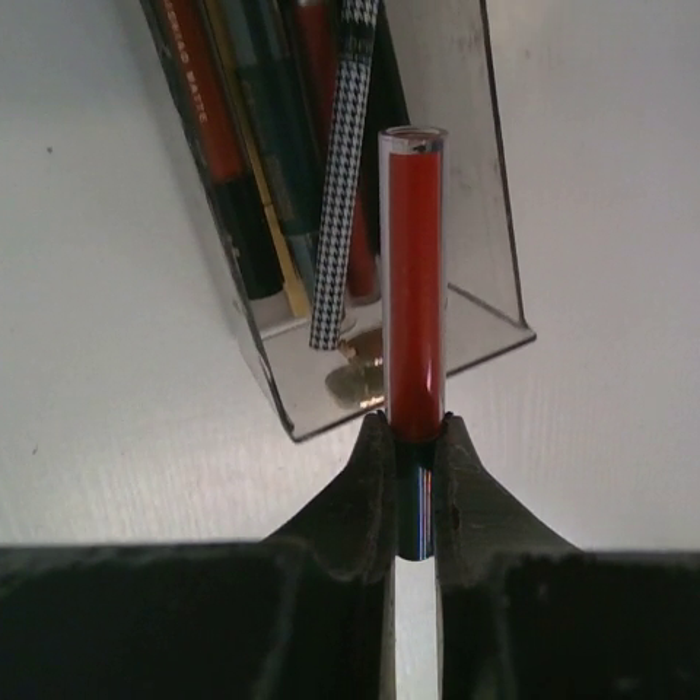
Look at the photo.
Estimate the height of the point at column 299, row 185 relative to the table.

around 1.0 inches

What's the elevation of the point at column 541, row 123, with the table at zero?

around 0.0 inches

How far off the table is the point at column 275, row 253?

around 0.7 inches

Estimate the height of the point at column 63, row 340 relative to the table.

around 0.0 inches

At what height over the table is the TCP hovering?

around 3.7 inches

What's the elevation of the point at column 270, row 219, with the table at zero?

around 0.7 inches

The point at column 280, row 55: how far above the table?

around 1.0 inches

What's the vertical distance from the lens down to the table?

around 8.3 inches

